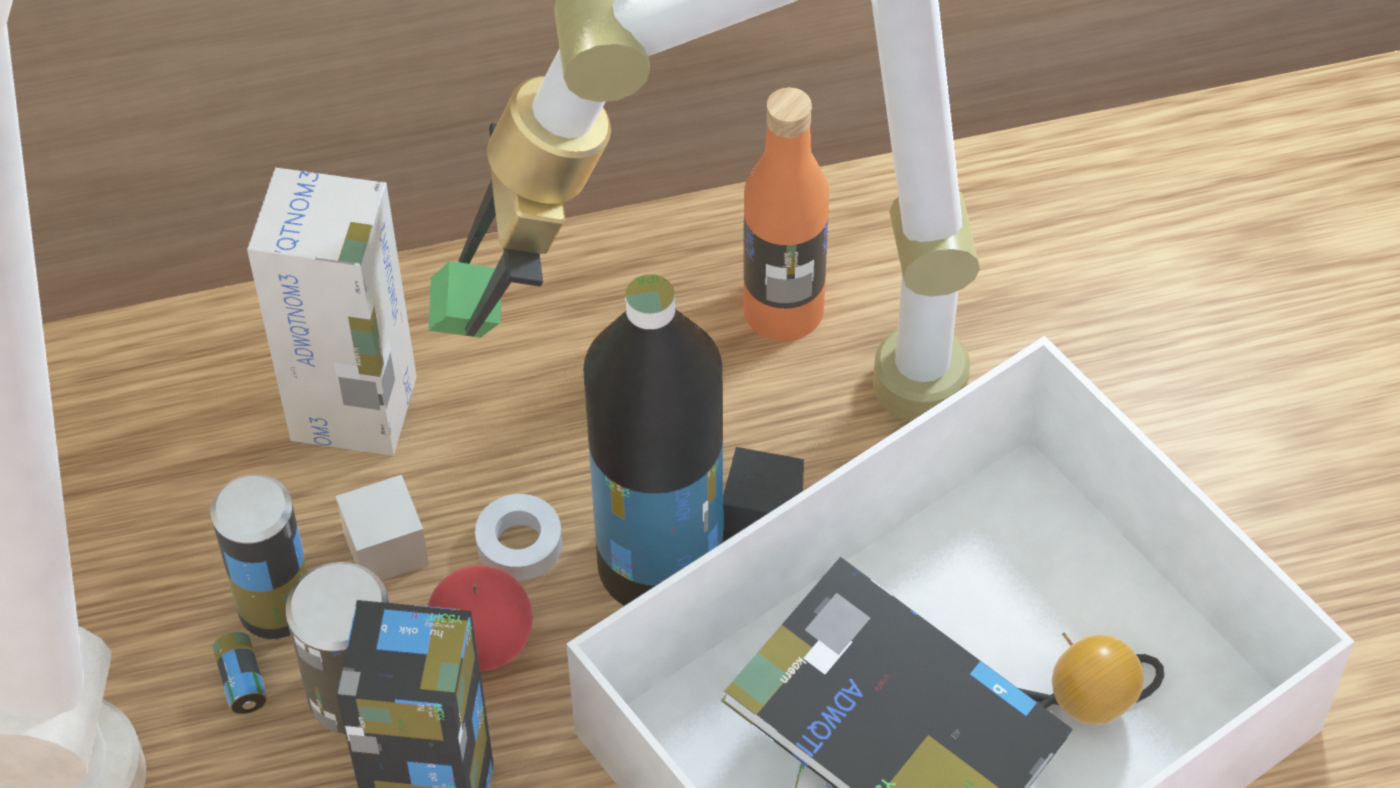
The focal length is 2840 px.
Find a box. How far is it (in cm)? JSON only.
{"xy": [414, 698], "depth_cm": 169.3}
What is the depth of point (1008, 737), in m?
1.82
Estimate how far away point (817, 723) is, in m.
1.81
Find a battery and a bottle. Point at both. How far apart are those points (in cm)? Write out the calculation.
Battery: at (240, 673), depth ≈ 190.5 cm
Bottle: at (653, 441), depth ≈ 178.0 cm
Difference in the image plane ≈ 32.0 cm
Depth difference = 190.5 − 178.0 = 12.5 cm
Straight-line distance = √(difference in the image plane² + depth difference²) = √(32.0² + 12.5²) = 34.4 cm
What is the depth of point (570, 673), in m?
1.84
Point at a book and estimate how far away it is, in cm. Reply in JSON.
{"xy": [889, 697], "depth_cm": 182.5}
